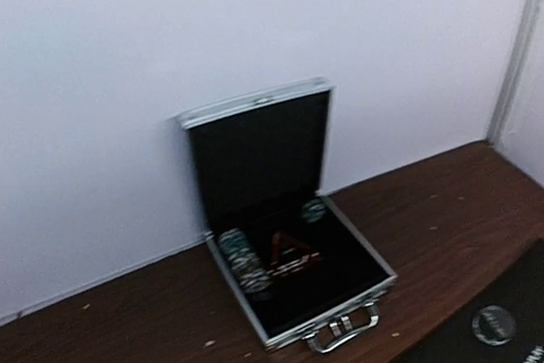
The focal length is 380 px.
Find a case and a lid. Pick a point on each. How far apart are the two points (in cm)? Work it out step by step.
Case: at (308, 280), depth ≈ 54.0 cm
Lid: at (257, 143), depth ≈ 49.6 cm
Gap in the image plane ≈ 19.8 cm
Depth gap = 54.0 - 49.6 = 4.4 cm
Straight-line distance = sqrt(gap in the image plane^2 + depth gap^2) = sqrt(19.8^2 + 4.4^2) = 20.3 cm
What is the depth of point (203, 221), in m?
0.595
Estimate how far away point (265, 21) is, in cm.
44.2
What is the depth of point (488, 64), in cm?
73.1
